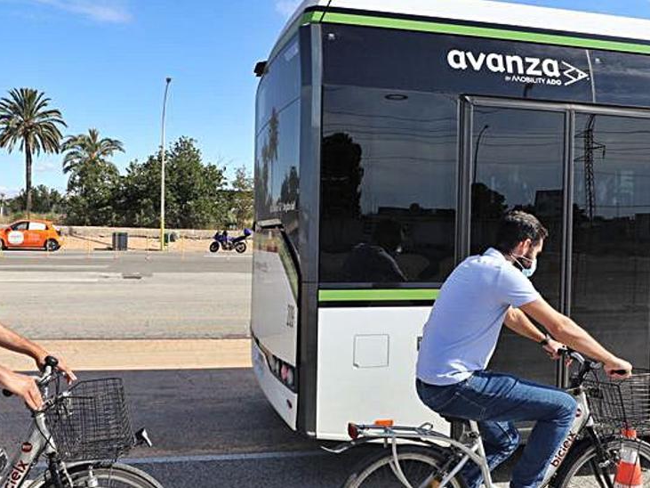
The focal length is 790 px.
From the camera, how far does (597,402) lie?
12.7 ft

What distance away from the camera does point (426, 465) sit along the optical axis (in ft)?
12.2

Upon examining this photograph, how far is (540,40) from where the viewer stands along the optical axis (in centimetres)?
521

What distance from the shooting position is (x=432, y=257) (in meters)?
4.97

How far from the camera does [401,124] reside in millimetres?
4884

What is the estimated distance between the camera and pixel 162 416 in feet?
23.3

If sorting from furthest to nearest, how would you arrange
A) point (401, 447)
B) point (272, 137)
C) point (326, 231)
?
point (272, 137) → point (326, 231) → point (401, 447)

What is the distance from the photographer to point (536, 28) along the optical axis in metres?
5.21

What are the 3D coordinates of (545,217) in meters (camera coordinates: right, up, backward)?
(1.43, 0.17, -5.17)

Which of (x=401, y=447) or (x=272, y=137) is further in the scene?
(x=272, y=137)

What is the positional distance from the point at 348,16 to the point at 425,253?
5.03 feet

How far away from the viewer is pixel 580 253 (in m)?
5.25

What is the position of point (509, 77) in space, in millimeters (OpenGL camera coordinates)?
(1187, 1070, -5097)

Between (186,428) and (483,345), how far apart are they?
379cm

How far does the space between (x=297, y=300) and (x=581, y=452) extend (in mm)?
1878

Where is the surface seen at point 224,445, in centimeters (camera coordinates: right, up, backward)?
(-79, -158, -624)

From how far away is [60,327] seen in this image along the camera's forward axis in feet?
41.2

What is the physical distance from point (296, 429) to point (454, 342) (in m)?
1.71

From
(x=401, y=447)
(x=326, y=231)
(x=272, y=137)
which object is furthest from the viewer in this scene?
(x=272, y=137)

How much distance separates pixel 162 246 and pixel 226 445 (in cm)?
3703

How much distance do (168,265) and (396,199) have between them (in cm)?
2462

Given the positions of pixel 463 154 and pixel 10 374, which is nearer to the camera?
pixel 10 374

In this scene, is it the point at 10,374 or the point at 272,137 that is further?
the point at 272,137
